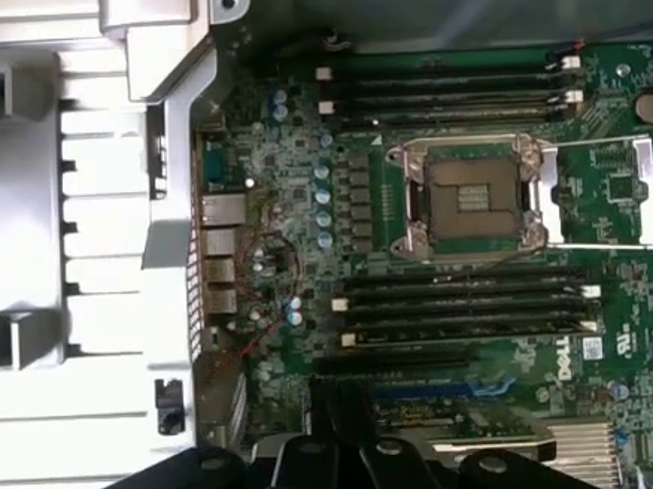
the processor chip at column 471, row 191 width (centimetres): 6
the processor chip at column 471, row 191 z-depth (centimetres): 36
